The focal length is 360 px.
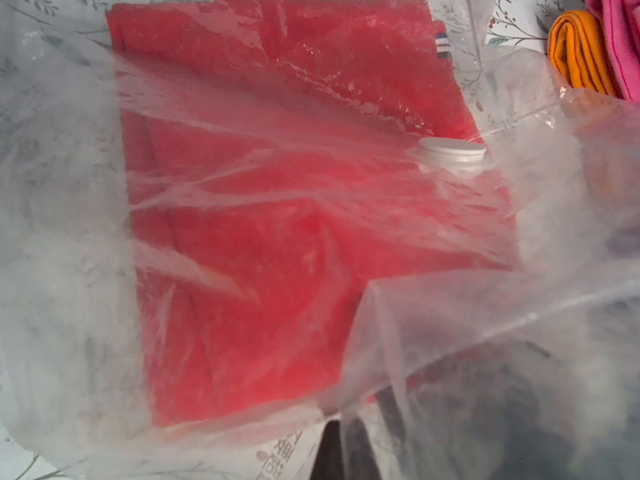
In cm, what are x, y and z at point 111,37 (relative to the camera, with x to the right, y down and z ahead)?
(-14.2, -13.0, 25.4)

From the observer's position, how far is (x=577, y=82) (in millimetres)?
338

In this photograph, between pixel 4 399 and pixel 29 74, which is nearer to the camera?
pixel 4 399

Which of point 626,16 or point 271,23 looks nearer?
point 271,23

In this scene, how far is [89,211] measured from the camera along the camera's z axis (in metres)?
0.229

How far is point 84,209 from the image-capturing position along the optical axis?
0.229 m

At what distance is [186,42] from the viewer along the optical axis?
26.2 cm

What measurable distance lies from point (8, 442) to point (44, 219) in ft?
0.374

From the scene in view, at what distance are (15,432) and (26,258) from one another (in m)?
0.088

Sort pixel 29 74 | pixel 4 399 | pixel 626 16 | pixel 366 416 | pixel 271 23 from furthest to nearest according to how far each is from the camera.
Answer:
1. pixel 626 16
2. pixel 271 23
3. pixel 29 74
4. pixel 4 399
5. pixel 366 416

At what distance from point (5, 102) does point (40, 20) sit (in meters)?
0.058

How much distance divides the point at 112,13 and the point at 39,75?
62mm

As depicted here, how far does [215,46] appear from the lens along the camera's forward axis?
0.265 m

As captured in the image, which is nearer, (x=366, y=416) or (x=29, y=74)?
(x=366, y=416)

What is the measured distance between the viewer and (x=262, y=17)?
273 millimetres

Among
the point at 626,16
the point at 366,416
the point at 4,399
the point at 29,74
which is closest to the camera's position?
the point at 366,416

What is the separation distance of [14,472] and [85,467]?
32 mm

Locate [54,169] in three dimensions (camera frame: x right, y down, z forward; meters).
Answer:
(-0.162, -0.041, 0.231)

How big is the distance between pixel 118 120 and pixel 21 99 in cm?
5.5

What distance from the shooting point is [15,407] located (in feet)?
0.678

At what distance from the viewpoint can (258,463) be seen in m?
0.228

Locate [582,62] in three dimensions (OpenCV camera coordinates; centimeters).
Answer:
(25.7, -16.3, 33.3)

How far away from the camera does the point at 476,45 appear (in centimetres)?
34.2
